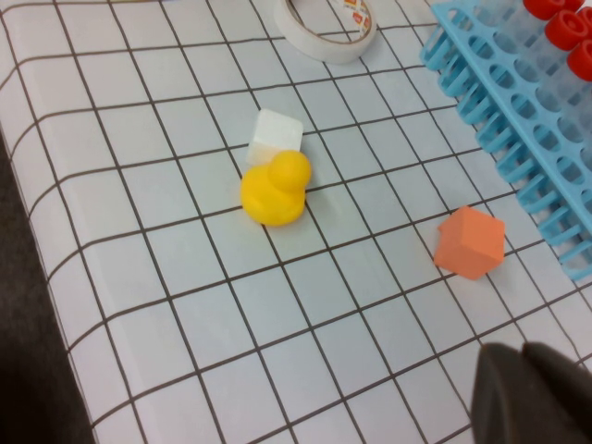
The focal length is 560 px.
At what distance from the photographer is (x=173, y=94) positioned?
1.366 feet

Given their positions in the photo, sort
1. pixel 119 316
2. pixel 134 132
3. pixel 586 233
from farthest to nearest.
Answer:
1. pixel 586 233
2. pixel 134 132
3. pixel 119 316

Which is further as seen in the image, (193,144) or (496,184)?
(496,184)

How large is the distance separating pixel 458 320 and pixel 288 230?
0.143m

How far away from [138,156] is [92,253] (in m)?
0.077

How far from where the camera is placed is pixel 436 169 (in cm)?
47.3

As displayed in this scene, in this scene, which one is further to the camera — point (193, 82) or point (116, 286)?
point (193, 82)

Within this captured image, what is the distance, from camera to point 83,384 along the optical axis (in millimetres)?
324

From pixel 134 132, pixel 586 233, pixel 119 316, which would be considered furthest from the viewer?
pixel 586 233

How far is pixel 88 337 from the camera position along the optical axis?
32.9 centimetres

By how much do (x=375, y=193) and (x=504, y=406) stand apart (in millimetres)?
356

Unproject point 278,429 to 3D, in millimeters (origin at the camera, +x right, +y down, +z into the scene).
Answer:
(-6, 120, 335)

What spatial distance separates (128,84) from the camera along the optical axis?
407mm

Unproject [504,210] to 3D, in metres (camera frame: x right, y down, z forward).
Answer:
(0.185, -0.016, 0.482)

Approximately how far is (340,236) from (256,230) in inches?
2.54

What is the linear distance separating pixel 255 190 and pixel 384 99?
173mm

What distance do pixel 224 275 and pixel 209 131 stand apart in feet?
0.372

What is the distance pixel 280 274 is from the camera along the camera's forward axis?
0.380 metres

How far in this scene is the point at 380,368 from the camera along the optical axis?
37.5 cm

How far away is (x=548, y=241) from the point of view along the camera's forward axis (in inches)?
19.11

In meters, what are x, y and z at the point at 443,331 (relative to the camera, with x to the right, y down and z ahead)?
(0.112, 0.075, 0.406)

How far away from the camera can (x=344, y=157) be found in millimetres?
445

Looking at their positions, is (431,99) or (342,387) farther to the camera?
(431,99)
